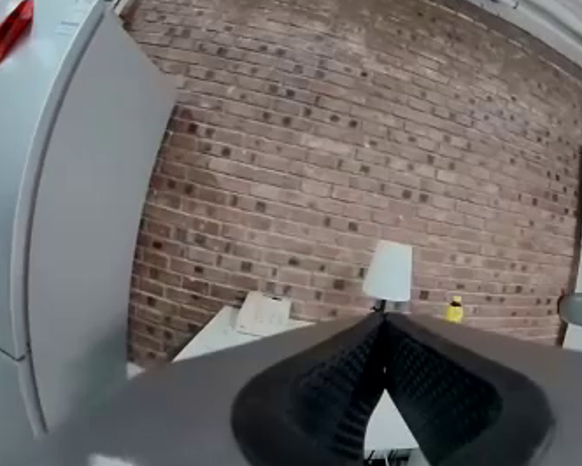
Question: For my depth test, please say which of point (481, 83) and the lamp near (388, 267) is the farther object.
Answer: point (481, 83)

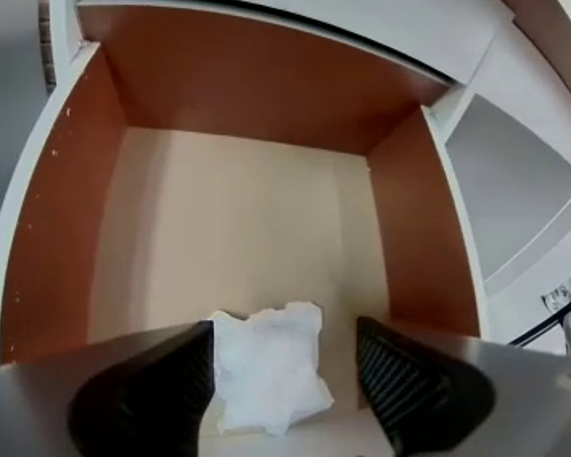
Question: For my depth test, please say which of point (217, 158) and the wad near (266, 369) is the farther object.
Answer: point (217, 158)

